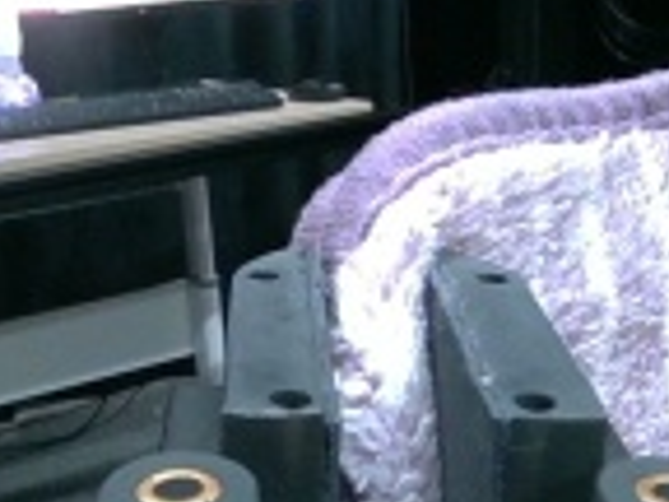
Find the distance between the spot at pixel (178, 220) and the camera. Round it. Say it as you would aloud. Two hundred twenty-five centimetres
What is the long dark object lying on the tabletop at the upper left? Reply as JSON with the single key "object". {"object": "keyboard"}
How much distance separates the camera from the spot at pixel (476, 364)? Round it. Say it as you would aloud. Eight centimetres
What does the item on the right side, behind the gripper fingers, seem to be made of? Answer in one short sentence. It seems to be made of soft, fluffy fabric.
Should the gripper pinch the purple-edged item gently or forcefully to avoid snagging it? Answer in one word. Gently
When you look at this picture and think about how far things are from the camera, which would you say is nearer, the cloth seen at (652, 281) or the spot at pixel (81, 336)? The cloth seen at (652, 281)
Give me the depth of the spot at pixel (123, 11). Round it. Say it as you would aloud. One hundred sixty-seven centimetres
